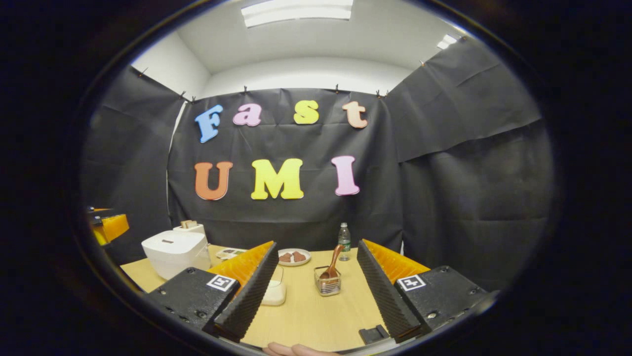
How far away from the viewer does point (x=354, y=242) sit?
99.5 centimeters
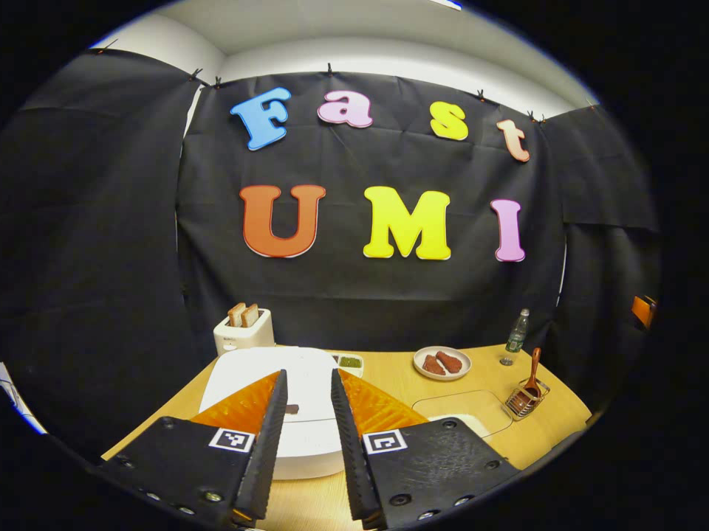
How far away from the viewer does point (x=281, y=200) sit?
78.7 centimeters
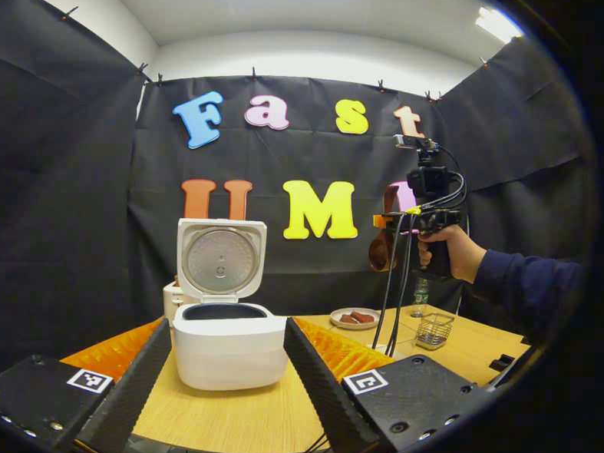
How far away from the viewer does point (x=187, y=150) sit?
99.4 centimeters
